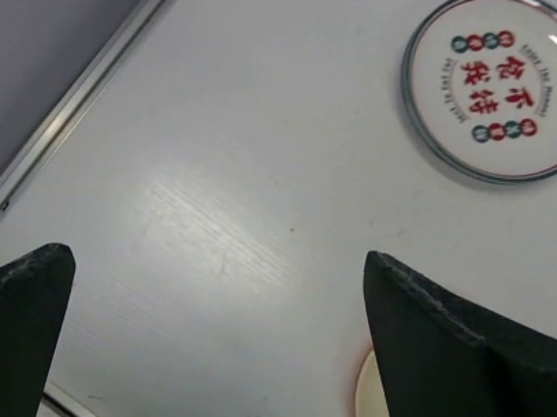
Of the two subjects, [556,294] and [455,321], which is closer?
[455,321]

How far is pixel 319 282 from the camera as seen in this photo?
1.502 ft

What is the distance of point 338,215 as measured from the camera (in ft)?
1.537

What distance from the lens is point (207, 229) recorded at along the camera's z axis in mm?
457

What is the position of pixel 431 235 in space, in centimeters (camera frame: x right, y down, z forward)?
(13.0, 2.3, 47.3)

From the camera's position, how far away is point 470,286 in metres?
0.469

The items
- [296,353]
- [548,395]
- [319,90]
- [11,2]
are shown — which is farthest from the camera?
[319,90]

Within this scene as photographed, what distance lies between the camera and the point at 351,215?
470 millimetres

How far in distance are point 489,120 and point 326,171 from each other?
0.486 feet

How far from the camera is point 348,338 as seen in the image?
45.2cm

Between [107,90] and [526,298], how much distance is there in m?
0.405

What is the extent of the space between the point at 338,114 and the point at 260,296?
0.174 m

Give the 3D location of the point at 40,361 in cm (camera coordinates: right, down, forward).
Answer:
(-5.8, 3.7, 12.6)

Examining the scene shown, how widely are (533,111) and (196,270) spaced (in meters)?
0.324

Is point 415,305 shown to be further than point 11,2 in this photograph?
No

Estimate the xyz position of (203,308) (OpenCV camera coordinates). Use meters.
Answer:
(-0.063, 0.082, 0.446)

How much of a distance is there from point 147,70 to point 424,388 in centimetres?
43.1

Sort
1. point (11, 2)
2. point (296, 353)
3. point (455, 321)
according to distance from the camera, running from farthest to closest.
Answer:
point (296, 353), point (11, 2), point (455, 321)

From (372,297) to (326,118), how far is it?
1.165 ft

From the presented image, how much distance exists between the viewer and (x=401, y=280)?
12.0 centimetres

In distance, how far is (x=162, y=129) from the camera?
46.8cm

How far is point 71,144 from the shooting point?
46.2 cm

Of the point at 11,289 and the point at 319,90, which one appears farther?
the point at 319,90
